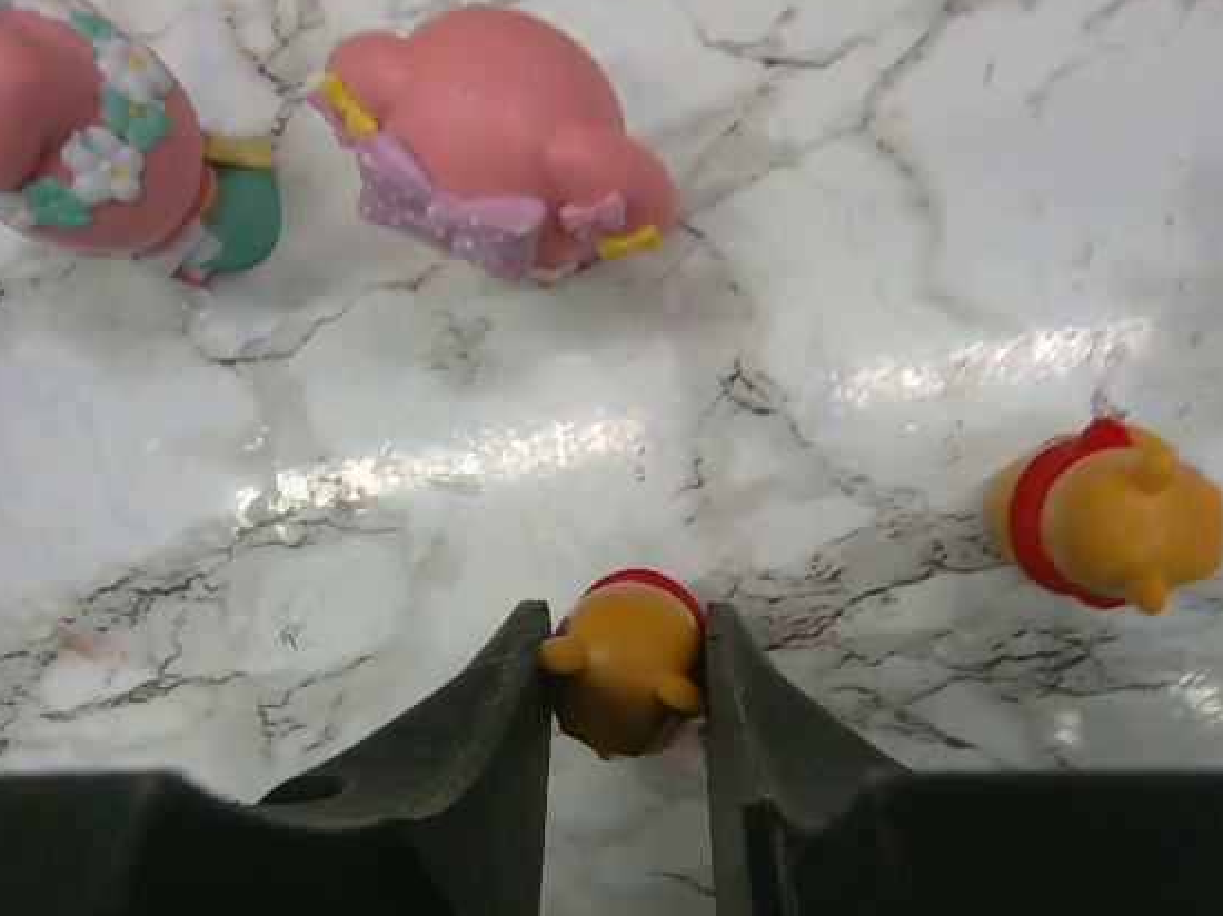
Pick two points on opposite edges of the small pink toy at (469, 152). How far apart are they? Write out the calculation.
Actual size: about 4.1 cm
Opposite edges: (364, 186), (618, 105)
Size in pixels = sqrt((618 - 364)^2 + (186 - 105)^2) = 267 px
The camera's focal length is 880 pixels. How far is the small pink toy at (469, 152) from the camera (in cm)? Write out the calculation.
Distance from the camera = focal length * actual size / size in pixels = 880 * 4.1 / 267 = 13.5 cm
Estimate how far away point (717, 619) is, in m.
0.137
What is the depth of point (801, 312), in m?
0.176
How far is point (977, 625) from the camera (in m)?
0.170
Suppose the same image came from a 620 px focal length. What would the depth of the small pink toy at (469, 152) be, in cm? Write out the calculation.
Distance from the camera = focal length * actual size / size in pixels = 620 * 4.1 / 267 = 9.5 cm
